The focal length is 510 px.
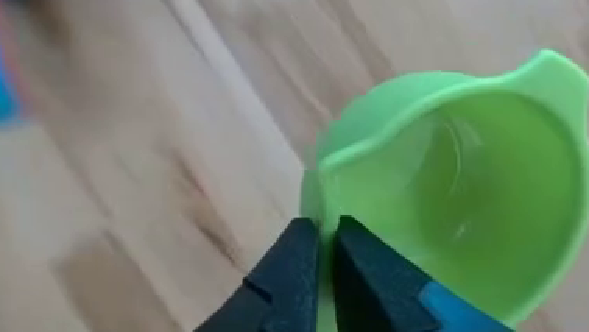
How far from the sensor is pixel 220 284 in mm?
230

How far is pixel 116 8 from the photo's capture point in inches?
8.94

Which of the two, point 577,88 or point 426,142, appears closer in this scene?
point 577,88

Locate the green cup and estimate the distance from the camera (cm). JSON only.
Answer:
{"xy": [477, 197], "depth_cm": 13.5}

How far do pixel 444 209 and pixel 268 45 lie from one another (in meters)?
0.115

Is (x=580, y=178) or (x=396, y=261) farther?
(x=580, y=178)

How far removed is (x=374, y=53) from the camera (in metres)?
0.212

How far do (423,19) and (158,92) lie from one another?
12.0 centimetres

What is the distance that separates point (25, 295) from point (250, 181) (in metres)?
0.129

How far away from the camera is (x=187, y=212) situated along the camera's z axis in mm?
229

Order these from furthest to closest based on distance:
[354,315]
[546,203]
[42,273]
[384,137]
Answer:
1. [42,273]
2. [546,203]
3. [384,137]
4. [354,315]

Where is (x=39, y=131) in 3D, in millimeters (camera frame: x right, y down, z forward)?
(-123, -17, 238)

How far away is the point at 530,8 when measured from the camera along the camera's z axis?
7.92 inches

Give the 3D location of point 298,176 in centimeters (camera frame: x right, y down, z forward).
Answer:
(0.1, 0.5, 22.0)

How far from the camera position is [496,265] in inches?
5.15

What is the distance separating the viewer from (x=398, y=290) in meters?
0.073

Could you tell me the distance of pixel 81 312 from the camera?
241 mm
